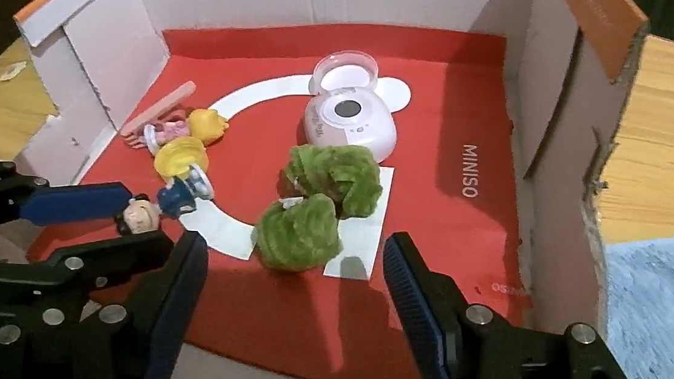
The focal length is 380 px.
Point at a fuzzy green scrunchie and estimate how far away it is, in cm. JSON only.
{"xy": [344, 174], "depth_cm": 15.7}
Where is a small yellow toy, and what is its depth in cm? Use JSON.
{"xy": [205, 125], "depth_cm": 21.5}
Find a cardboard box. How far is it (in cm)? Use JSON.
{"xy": [483, 7], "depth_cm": 19.5}
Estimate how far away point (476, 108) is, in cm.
20.3
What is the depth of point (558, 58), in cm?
13.5
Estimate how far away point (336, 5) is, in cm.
23.3
